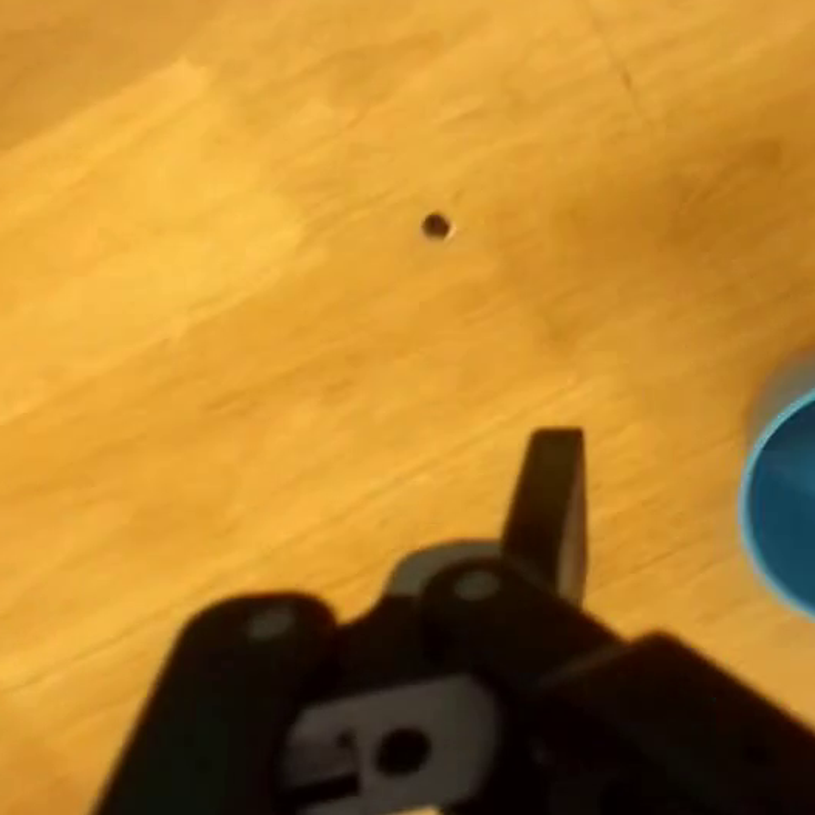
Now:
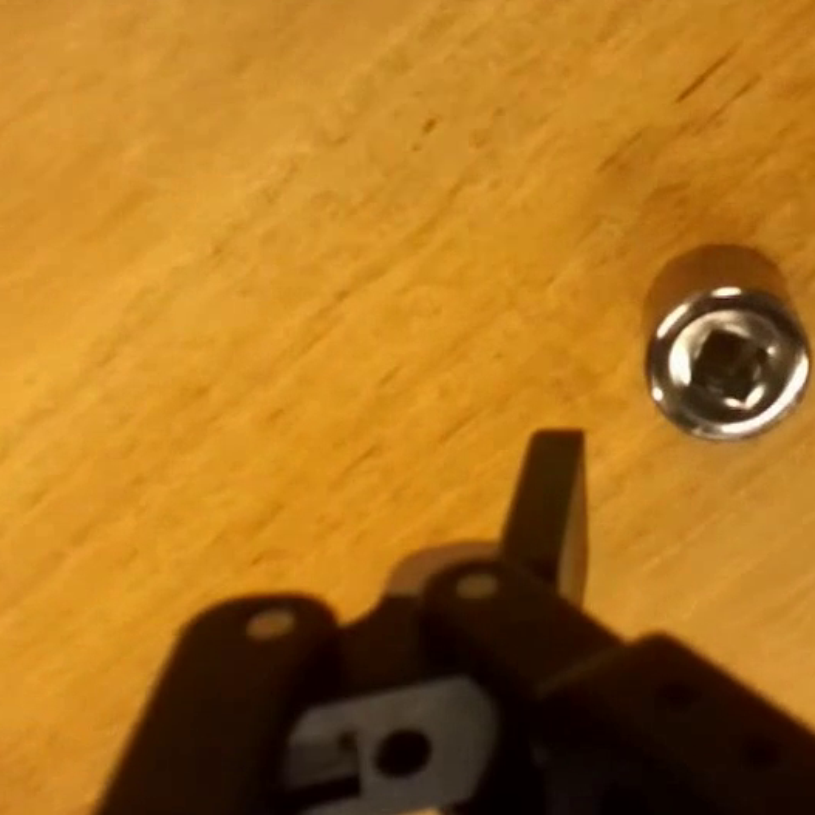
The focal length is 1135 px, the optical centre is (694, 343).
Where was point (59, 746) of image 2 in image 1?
hidden
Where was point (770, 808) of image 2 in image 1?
on the gripper
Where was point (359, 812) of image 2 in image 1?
on the gripper
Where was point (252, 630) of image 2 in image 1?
on the gripper
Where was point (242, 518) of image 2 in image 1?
hidden
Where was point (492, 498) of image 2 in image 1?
hidden
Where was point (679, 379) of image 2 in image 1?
hidden
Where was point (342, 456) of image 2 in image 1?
hidden
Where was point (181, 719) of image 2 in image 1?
on the gripper
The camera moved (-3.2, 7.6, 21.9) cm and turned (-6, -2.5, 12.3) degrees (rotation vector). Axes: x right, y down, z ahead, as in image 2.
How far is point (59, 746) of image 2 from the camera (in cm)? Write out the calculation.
Same point in image 1: hidden, so can't triangulate
Depth ≈ 22.7 cm
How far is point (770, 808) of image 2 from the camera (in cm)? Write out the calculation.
Same point in image 1: it moves with the camera, so can't triangulate
Depth ≈ 7.8 cm
